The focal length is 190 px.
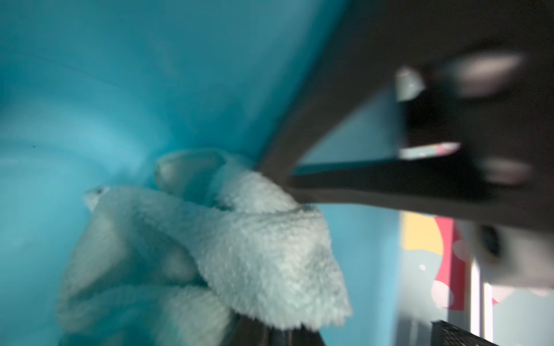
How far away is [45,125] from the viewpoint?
0.099 metres

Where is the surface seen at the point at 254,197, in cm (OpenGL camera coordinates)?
(-0.7, -1.0, -7.1)

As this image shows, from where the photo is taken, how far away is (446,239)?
0.504 metres

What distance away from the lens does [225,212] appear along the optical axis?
0.072 metres

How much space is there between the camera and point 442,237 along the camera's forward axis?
0.508 meters

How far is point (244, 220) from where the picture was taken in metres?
0.068

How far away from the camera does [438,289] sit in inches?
18.22

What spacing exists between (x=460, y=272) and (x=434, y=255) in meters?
0.053

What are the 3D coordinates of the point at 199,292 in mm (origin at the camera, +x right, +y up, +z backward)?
(-27, -42, -71)

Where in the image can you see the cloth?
(254, 254)

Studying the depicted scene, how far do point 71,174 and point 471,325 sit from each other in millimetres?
661

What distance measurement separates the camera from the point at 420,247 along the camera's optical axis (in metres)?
0.511

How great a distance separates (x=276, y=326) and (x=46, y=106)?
5.51 inches

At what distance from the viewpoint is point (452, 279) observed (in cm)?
46.3

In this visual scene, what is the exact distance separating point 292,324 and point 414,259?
1.970ft
